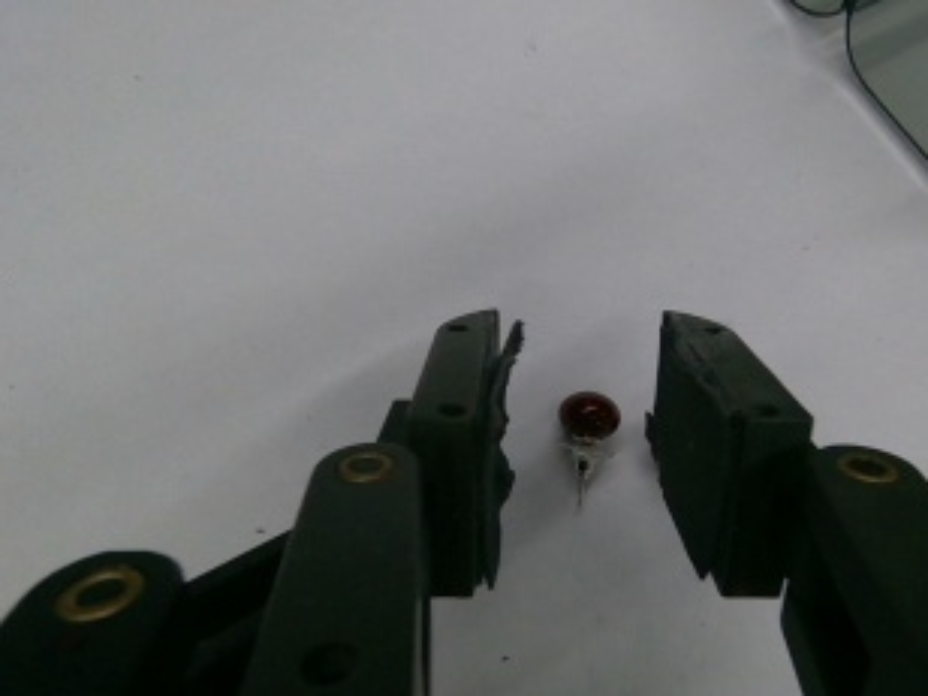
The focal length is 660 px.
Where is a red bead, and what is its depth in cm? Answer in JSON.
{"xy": [586, 411], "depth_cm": 12.3}
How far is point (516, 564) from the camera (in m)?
0.12
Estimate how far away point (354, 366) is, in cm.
13.2
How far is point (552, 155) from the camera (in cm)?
14.8
